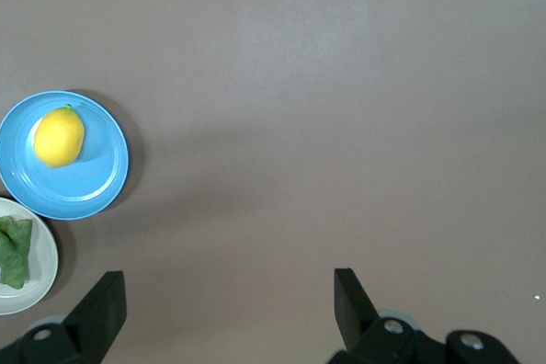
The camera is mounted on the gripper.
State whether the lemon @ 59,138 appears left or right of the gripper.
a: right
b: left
b
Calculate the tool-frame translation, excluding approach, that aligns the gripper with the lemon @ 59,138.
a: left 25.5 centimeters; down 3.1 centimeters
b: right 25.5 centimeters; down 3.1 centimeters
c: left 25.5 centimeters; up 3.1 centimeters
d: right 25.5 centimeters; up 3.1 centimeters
c
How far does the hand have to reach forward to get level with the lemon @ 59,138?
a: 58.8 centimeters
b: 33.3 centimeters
b
